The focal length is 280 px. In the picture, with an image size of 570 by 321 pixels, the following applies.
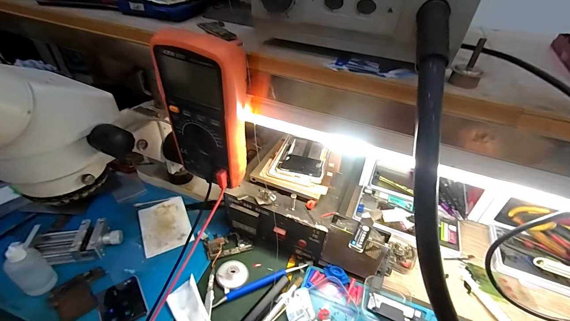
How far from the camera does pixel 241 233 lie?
460 mm

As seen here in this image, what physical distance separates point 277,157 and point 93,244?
11.55 inches

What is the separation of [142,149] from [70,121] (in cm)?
12.3

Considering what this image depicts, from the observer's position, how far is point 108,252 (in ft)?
1.375

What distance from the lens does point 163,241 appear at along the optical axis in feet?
1.442

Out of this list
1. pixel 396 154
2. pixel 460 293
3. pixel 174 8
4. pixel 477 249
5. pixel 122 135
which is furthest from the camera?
pixel 396 154

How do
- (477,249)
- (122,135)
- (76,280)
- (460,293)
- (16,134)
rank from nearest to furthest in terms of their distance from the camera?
(16,134)
(122,135)
(76,280)
(460,293)
(477,249)

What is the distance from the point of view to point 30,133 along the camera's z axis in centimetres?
24.1

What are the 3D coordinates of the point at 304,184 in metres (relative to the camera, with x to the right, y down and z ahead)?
(0.028, 0.036, 0.411)

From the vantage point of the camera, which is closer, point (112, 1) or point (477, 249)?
point (112, 1)

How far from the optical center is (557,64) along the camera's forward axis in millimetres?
296

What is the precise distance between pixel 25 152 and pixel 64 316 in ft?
0.727

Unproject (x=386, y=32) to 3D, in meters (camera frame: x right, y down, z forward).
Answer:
(0.087, -0.110, 0.238)

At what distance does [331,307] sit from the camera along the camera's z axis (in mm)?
372

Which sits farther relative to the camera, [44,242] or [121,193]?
[121,193]

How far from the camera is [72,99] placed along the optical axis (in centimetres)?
26.3

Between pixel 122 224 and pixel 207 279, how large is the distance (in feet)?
0.583

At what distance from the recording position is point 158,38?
253mm

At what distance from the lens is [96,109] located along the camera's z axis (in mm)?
289

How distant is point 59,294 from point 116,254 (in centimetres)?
7.7

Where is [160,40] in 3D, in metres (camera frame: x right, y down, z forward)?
(-0.113, -0.108, 0.252)

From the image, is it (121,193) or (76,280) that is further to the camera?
(121,193)

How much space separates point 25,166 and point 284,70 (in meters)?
0.267
